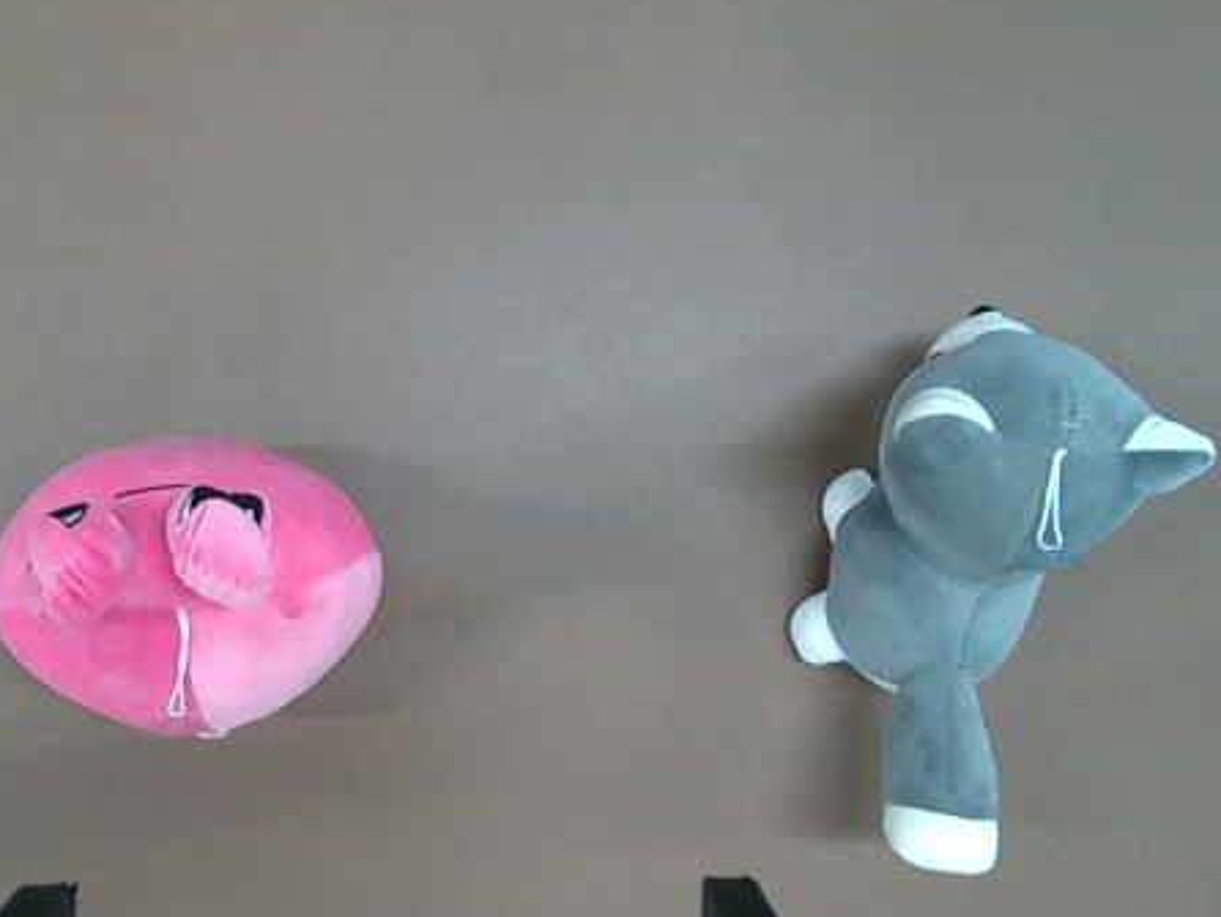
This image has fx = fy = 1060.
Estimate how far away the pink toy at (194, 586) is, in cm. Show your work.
Real size ≈ 16.4 cm
Edges: (27, 503), (338, 658)
Size in pixels = √((338 - 27)² + (658 - 503)²) = 347 px
Distance = focal length × real size / size in pixels = 1060 × 16.4 / 347 = 50.1 cm
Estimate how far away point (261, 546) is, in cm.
43.0
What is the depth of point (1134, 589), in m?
0.613
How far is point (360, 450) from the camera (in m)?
0.605
